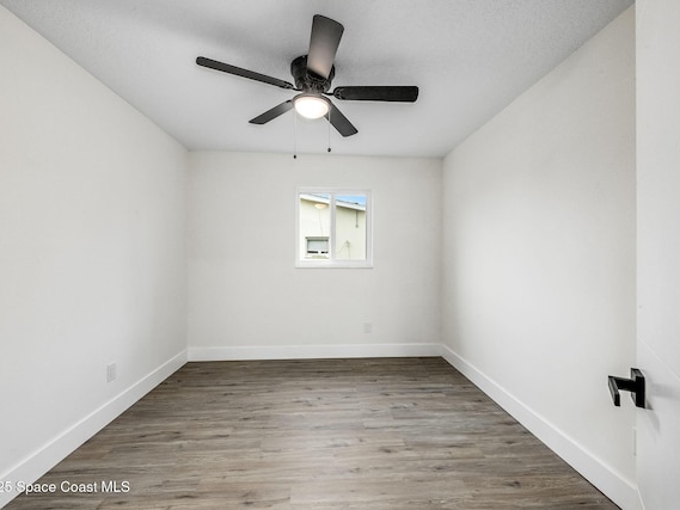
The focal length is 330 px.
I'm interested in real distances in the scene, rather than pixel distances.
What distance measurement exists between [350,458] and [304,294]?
2.15 meters

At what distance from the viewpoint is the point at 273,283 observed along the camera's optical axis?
3888mm

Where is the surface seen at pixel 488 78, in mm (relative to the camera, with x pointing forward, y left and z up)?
(2196, -994, 1183)

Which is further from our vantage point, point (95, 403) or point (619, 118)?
point (95, 403)

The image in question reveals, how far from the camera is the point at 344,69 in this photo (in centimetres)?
213

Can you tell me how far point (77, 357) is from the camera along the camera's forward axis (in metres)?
2.12

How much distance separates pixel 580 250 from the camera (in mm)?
1817

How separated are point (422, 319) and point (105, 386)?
3.06m

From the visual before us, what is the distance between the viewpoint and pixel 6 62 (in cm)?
167

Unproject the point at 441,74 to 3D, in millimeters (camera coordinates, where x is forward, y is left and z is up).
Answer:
(2162, -669, 1183)

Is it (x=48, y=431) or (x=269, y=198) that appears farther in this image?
(x=269, y=198)

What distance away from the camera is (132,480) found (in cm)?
179

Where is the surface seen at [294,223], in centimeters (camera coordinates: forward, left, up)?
(390, 52, 36)

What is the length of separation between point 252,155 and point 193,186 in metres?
0.76

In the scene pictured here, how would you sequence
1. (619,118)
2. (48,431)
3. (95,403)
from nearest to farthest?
(619,118) → (48,431) → (95,403)

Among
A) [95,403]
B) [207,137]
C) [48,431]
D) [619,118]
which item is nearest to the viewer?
[619,118]

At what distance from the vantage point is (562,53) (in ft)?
6.23

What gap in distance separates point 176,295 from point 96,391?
1.36 m

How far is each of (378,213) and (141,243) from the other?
2.42 meters

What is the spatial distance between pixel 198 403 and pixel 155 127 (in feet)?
8.04

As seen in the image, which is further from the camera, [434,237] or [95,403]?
[434,237]

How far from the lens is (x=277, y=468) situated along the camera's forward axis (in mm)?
1855

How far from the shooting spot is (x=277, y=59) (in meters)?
2.03
